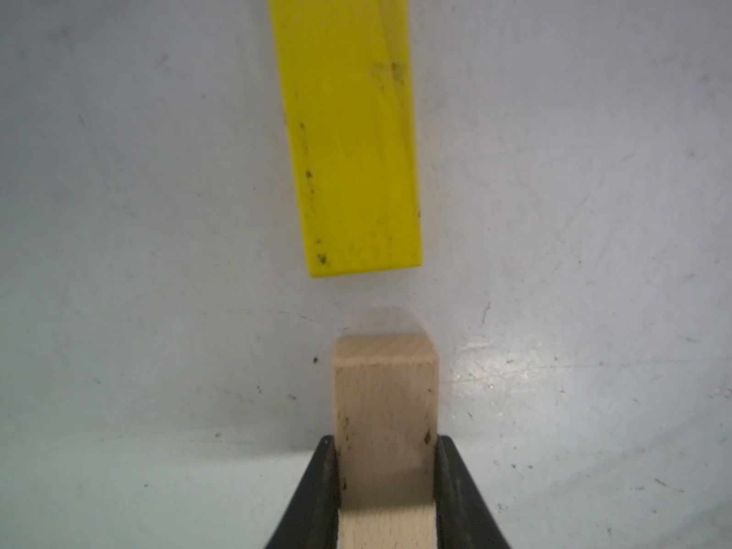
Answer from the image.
How far must I push the gripper forward so the fingertips line up with the yellow block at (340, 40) in mm?
Answer: 13
Lateral shift needed to align the end effector with the yellow block in mm? Count right as positive.
Answer: -8
Find how much the yellow block is above or below the end effector axis, per the wrist camera. I need it in mm. Positive means up.
Answer: 99
